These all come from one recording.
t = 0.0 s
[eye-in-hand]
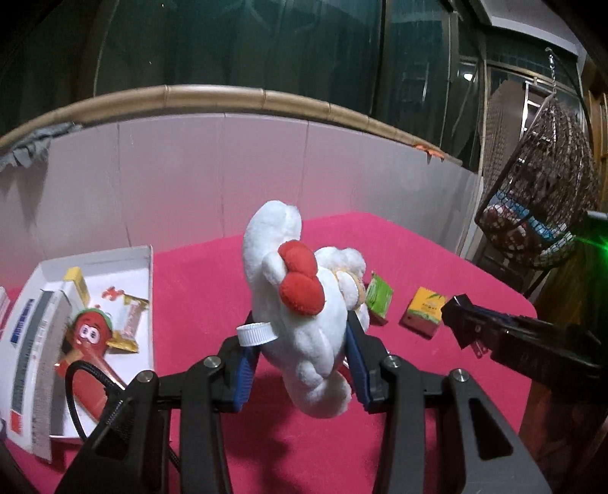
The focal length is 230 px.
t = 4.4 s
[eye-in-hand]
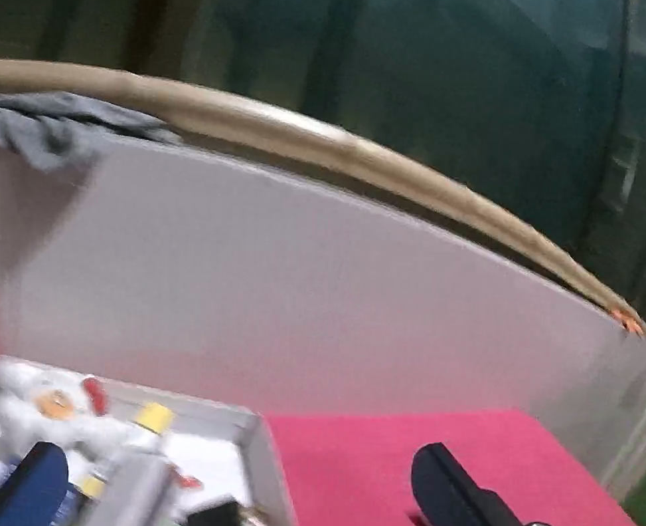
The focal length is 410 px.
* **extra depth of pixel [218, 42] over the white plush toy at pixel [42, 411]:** 25.5 centimetres
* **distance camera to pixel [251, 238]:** 35.6 centimetres
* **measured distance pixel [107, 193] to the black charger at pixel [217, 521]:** 26.2 centimetres
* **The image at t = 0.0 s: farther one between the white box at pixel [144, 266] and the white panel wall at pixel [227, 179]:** The white panel wall
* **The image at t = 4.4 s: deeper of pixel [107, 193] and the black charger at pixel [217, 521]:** Pixel [107, 193]
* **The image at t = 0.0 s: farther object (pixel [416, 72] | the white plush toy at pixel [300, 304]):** Pixel [416, 72]
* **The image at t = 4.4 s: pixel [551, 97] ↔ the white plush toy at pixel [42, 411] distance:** 97.9 centimetres
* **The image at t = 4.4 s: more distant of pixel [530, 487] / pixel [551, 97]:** Pixel [551, 97]
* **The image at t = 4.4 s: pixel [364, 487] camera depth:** 37.0 centimetres
